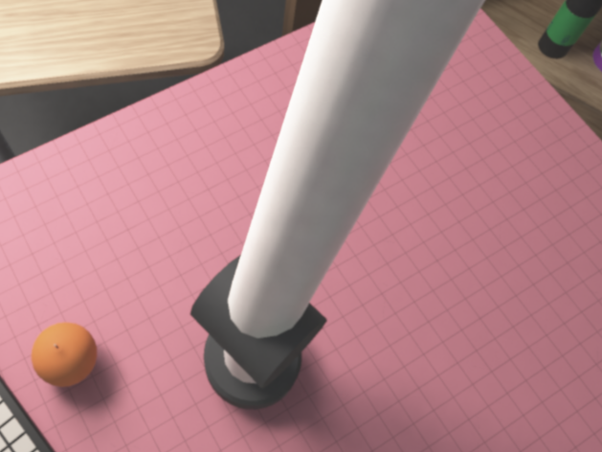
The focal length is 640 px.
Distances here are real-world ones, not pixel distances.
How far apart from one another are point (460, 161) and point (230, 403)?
389mm

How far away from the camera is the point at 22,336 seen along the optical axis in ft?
2.100

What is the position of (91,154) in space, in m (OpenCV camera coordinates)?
(-0.242, -0.082, 0.730)

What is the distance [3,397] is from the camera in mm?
602

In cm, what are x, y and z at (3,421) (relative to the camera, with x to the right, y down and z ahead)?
(-27.9, 18.4, 59.1)

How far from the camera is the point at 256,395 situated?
608mm

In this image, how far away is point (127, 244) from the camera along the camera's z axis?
0.691 metres

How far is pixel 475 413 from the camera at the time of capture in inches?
25.93

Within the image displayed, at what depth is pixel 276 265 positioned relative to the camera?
0.380 m

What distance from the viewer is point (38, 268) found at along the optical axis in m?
0.670

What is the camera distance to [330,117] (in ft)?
0.888

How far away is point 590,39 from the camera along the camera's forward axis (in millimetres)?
1317

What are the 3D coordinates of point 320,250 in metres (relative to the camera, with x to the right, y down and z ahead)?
(0.010, 0.014, 0.359)
